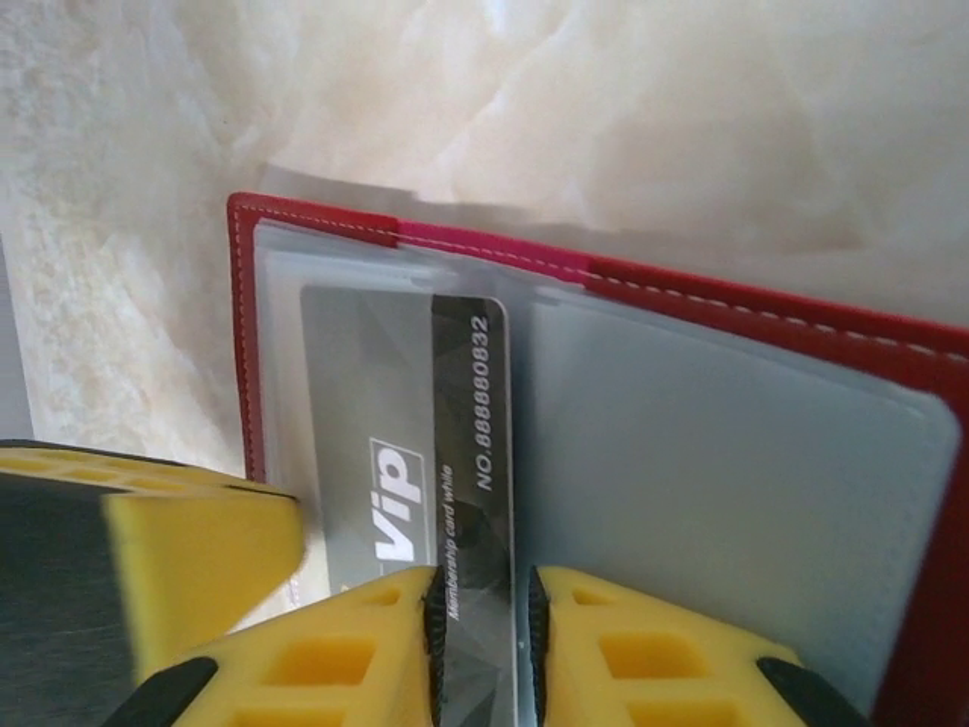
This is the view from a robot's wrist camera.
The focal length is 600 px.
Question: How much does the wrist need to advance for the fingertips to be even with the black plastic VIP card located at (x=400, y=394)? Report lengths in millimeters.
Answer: 25 mm

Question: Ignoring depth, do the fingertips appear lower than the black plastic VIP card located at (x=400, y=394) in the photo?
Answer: yes

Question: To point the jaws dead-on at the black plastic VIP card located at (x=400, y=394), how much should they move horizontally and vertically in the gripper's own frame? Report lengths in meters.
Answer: 0.015 m to the left; 0.023 m up

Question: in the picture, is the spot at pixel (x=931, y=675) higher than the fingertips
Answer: no

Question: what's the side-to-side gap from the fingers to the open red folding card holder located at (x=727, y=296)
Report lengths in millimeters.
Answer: 30 mm to the right

